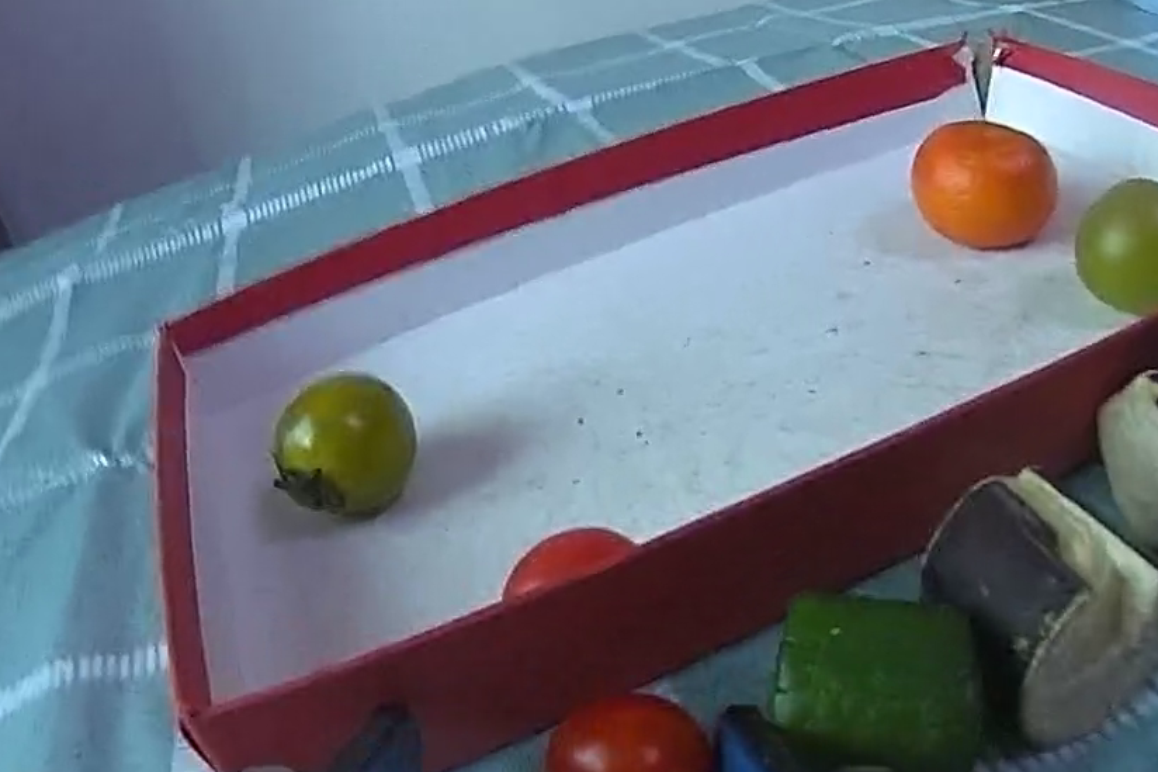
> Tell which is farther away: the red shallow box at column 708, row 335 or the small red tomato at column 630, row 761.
the red shallow box
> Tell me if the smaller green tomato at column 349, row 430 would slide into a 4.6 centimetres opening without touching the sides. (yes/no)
yes
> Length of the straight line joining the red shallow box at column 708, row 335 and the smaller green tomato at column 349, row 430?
10.4 centimetres
